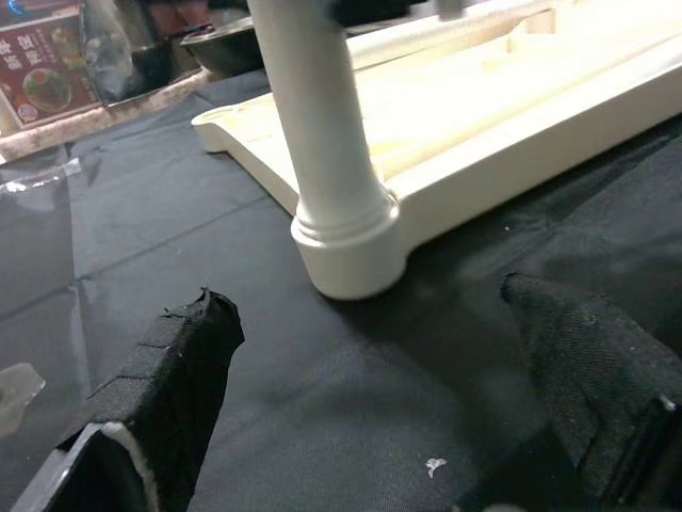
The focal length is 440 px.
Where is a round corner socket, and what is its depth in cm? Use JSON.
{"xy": [352, 267], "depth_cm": 20.2}
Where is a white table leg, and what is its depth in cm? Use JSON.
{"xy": [344, 228], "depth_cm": 19.4}
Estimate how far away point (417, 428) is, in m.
0.149
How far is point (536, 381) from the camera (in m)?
0.091
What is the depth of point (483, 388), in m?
0.156
